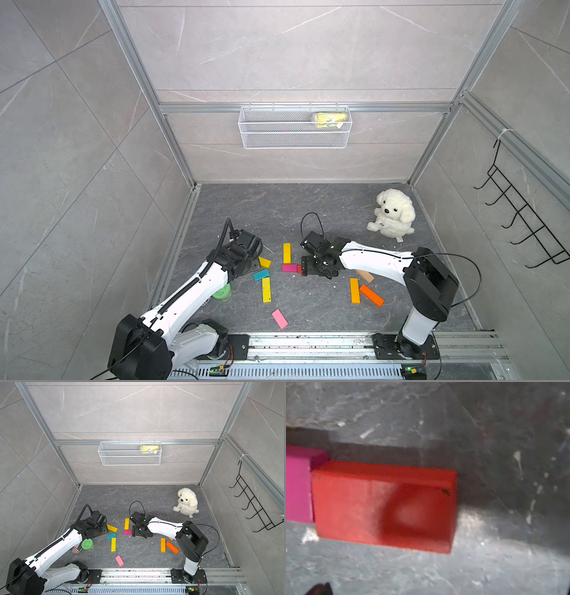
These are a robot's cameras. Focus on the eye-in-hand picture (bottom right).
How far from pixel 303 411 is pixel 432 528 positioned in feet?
0.251

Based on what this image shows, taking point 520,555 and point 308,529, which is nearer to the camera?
point 520,555

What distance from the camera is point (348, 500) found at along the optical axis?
0.119 m

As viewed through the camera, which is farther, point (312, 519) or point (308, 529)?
point (308, 529)

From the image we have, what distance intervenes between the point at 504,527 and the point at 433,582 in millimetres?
45

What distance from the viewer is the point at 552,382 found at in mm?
95

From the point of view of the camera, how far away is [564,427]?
0.327 feet

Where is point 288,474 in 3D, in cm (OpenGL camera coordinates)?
(-5.8, 0.6, -12.2)

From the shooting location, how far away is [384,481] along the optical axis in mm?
112

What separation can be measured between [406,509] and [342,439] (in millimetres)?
44

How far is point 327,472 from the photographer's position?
119mm

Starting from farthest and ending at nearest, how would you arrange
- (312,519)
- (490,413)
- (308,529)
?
(308,529) > (312,519) > (490,413)

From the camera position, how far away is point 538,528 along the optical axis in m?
0.118

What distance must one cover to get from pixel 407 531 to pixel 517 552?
50 millimetres

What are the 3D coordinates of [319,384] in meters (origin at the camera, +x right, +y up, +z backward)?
(-0.047, 0.043, -0.120)

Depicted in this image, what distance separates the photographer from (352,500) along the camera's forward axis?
0.119m

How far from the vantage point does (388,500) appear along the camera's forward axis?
114mm

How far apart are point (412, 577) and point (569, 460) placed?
0.090 meters

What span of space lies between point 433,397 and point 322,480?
0.185 ft

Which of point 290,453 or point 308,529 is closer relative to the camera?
point 290,453

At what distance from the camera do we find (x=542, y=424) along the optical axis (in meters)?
0.101

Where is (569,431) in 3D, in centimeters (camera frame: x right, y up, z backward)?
(5.5, 2.1, -10.0)

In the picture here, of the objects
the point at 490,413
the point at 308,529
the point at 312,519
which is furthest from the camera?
the point at 308,529
